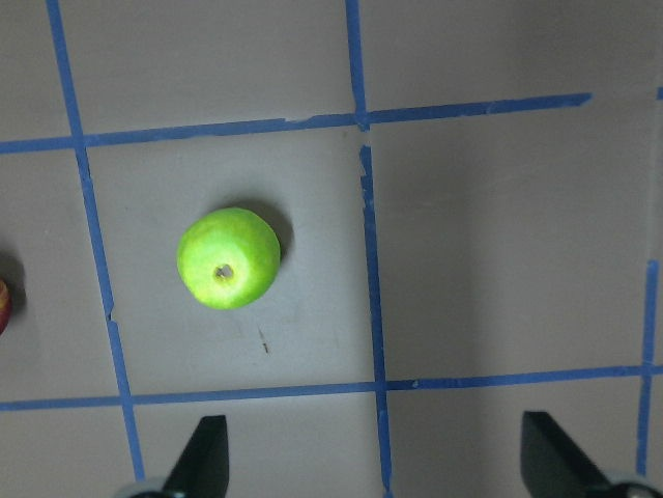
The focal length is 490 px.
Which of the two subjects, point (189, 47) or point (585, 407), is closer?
point (189, 47)

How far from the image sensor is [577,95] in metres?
0.383

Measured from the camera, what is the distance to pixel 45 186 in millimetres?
412

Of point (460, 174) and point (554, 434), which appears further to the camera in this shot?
point (460, 174)

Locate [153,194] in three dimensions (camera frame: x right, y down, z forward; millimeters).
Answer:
(-159, -46, 413)

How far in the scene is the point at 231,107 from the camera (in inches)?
15.42

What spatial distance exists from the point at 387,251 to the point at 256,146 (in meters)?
0.142

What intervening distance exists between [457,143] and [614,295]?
197mm

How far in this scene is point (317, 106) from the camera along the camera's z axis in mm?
390

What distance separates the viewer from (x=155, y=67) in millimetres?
384

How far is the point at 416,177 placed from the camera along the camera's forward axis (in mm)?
404

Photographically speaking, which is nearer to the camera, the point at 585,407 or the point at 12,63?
the point at 12,63

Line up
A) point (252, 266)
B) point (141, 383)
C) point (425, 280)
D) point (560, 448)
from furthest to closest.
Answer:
point (141, 383), point (425, 280), point (252, 266), point (560, 448)

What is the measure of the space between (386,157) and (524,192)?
119 millimetres

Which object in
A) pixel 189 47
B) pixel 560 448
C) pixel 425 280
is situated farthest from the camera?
pixel 425 280

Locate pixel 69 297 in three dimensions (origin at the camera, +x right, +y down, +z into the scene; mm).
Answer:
(-245, 45, 440)

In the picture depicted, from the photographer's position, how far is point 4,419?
0.477 meters

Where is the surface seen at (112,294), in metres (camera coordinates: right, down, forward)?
(-0.206, 0.042, 0.438)

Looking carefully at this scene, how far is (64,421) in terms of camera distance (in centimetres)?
47.7

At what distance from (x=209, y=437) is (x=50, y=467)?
0.478m

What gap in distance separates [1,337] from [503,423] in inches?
18.98

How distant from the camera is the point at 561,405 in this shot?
45.8cm

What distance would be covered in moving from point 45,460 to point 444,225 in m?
0.461
